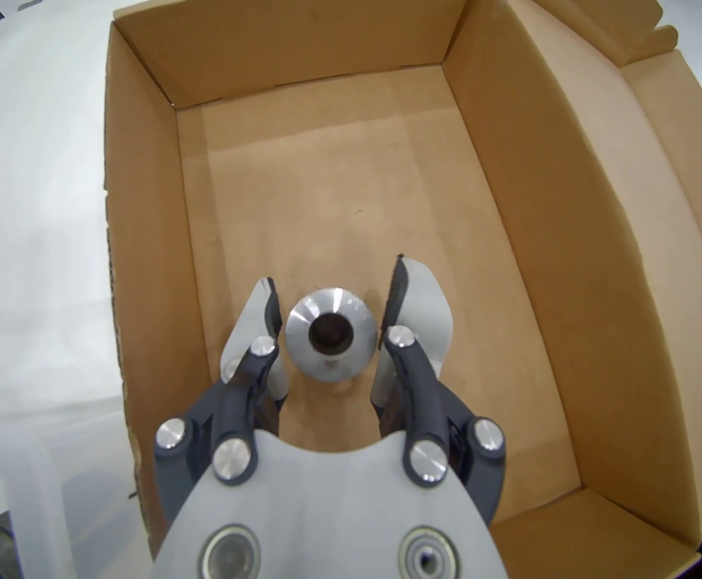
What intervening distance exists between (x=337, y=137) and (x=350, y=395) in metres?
0.16

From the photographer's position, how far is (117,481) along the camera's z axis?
0.14 m

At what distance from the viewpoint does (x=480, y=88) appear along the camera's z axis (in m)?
0.16

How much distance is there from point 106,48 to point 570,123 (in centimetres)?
33.4

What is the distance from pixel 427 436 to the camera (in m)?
0.06

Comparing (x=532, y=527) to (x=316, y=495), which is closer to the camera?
(x=316, y=495)

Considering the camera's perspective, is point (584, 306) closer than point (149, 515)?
No

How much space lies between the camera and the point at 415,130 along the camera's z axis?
0.18 metres

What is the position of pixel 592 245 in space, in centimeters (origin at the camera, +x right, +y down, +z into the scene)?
(11.8, -1.5, 11.5)

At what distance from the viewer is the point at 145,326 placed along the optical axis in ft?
0.35

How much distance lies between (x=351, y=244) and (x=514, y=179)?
0.345 feet

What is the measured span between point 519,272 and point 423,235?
66 mm

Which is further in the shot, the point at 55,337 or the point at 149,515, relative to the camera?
the point at 55,337

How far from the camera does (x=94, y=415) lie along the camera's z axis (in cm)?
14.6

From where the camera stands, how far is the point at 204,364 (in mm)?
145

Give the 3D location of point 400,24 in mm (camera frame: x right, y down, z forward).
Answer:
(37, -159, 153)

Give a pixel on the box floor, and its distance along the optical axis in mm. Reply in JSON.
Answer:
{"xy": [328, 165], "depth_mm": 172}

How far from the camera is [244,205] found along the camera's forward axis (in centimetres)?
16.6
